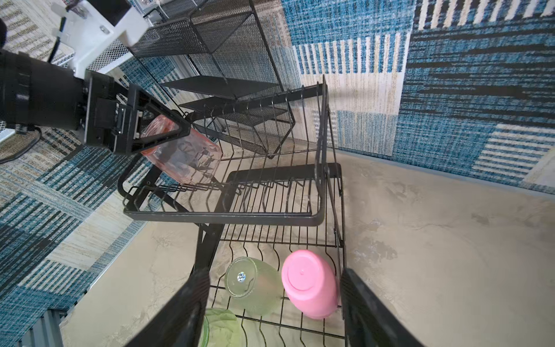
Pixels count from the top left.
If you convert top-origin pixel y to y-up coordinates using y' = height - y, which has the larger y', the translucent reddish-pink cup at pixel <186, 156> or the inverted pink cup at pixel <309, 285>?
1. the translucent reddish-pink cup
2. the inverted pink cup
1

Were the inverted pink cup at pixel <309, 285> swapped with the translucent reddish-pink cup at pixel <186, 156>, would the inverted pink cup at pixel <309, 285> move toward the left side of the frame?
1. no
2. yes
2

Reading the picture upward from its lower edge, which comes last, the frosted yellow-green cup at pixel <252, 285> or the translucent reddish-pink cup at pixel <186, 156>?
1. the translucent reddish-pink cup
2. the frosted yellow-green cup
1

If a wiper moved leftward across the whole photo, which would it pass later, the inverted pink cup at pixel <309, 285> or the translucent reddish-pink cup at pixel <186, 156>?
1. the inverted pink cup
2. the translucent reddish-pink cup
2

